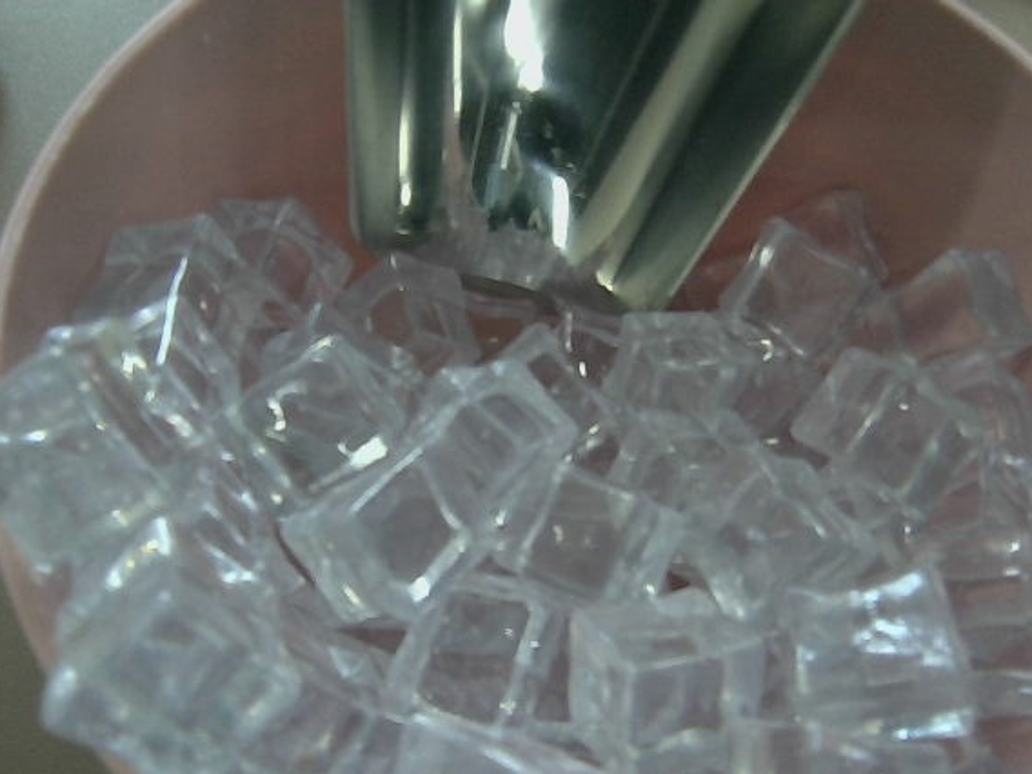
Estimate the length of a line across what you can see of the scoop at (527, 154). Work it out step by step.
Real size: about 8.1 cm
Edge pixels: (351, 154), (767, 154)
Apparent size = 767 - 351 = 416 px
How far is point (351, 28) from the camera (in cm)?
14.6
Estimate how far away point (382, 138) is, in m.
0.17
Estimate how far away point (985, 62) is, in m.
0.18
